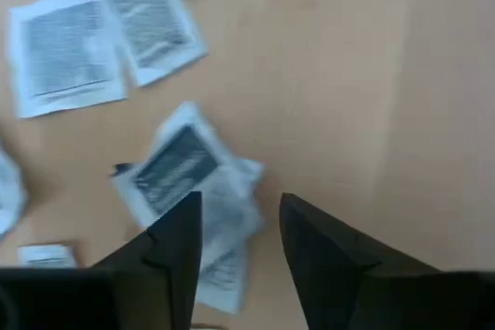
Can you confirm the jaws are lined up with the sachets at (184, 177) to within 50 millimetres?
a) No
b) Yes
b
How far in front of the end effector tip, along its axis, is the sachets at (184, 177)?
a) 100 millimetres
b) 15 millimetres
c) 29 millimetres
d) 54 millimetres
b
